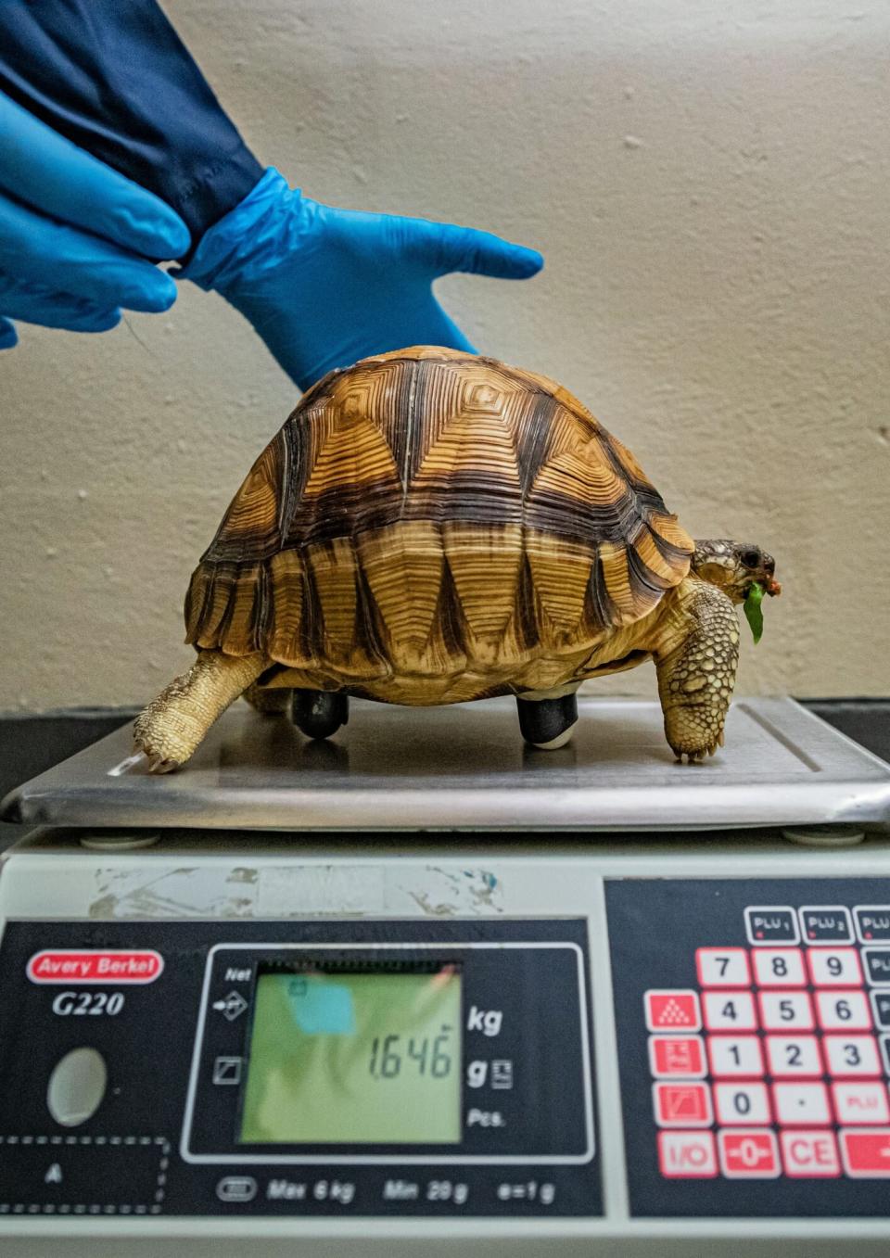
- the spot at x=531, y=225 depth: 0.815 m
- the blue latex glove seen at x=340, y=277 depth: 0.750 m
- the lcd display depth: 0.429 m
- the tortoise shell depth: 0.518 m
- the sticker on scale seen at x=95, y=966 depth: 0.449 m
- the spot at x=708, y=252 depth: 0.809 m
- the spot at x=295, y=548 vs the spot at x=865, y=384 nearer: the spot at x=295, y=548
